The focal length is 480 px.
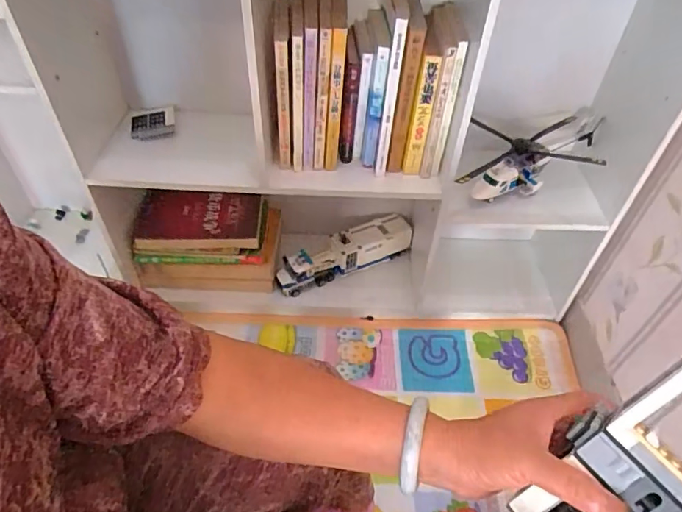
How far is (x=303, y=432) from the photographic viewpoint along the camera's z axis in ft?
1.218

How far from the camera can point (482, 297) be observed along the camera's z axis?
103.1cm

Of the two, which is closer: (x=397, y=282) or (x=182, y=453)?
(x=182, y=453)

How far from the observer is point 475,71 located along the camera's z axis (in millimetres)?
652

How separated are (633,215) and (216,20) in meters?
0.762

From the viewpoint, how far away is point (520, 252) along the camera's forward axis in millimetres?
1118

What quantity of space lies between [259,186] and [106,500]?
51.7 cm

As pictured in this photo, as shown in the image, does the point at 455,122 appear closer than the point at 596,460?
No

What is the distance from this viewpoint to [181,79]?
2.996 ft

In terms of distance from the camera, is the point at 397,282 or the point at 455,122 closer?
the point at 455,122

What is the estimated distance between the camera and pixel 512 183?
2.782ft

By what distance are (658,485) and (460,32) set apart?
69.4 cm

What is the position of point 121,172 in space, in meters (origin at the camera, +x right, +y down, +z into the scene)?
(-0.370, -0.141, 0.803)

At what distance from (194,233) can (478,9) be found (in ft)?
2.140

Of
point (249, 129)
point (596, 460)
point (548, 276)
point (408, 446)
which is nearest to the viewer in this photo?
point (596, 460)

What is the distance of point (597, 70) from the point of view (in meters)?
0.794

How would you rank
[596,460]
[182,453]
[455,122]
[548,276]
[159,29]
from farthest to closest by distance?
[548,276], [159,29], [455,122], [182,453], [596,460]

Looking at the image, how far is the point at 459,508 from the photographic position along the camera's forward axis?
0.803m

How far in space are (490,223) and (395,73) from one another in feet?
1.008

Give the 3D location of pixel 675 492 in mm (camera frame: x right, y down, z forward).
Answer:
(197, 139, 280)

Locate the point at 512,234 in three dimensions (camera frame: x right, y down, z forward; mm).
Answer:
(408, -52, 1135)

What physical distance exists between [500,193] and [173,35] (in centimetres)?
63.8

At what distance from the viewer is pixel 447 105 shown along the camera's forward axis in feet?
2.347
